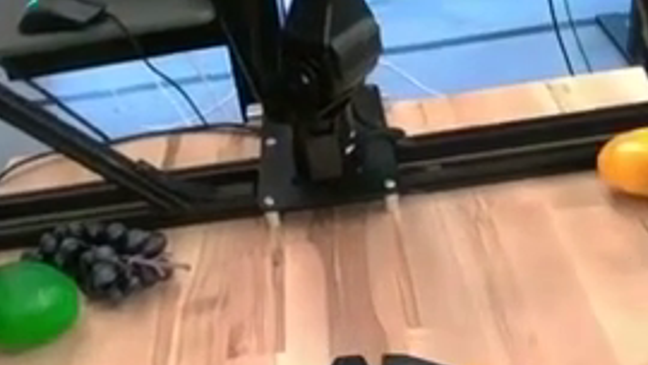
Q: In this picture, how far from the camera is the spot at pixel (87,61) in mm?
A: 991 mm
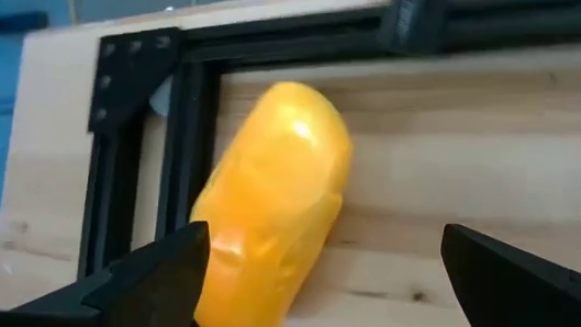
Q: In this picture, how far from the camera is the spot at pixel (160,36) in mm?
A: 198 mm
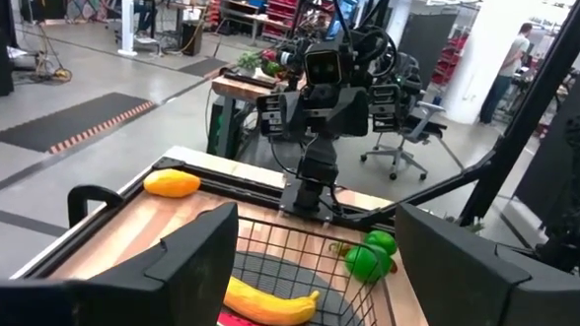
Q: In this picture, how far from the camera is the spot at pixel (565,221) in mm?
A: 702 mm
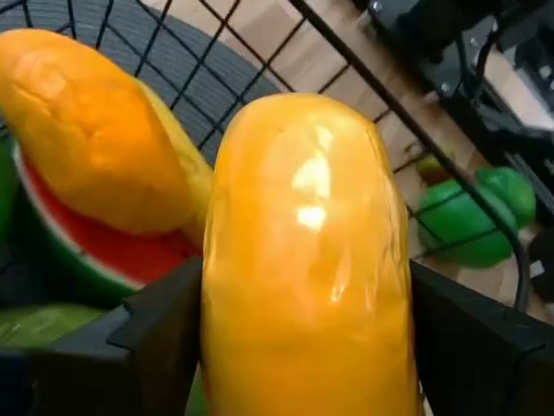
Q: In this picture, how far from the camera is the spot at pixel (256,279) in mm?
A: 78 mm
